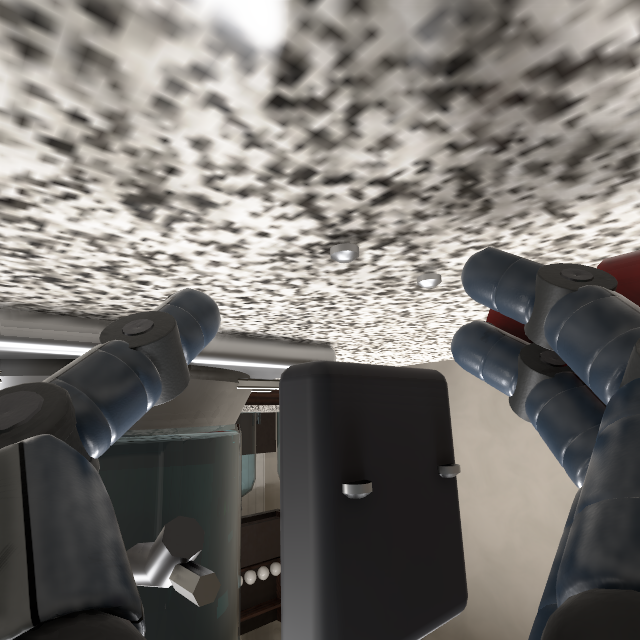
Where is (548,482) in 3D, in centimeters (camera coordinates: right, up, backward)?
(176.0, -125.1, -320.9)

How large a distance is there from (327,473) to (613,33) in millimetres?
139

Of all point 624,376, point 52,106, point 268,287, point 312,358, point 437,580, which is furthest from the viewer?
point 312,358

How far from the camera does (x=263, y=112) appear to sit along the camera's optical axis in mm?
99

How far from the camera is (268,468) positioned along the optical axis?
4.847 m

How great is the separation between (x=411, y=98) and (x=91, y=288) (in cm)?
19.9

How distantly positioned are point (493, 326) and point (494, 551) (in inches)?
160.50

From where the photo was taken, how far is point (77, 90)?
9.1 centimetres

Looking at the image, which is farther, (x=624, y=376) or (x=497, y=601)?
(x=497, y=601)

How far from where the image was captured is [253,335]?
1.227 ft

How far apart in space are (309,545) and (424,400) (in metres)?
0.080

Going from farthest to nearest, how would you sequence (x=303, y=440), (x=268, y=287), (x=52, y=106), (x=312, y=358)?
(x=312, y=358), (x=268, y=287), (x=303, y=440), (x=52, y=106)

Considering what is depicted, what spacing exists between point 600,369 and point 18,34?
12.4cm

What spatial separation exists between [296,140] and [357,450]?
0.109 meters

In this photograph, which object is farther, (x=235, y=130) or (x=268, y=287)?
(x=268, y=287)

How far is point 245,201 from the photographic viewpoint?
14.0cm

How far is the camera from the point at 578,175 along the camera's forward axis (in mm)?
131

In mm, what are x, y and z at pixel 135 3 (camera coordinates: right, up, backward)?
(-32, 55, -72)

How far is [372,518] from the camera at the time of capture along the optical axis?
155 mm

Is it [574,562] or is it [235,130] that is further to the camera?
[235,130]

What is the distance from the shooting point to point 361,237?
0.172m

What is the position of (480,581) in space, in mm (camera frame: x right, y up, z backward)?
(1348, -2197, -3500)

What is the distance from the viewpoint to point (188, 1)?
0.072 metres
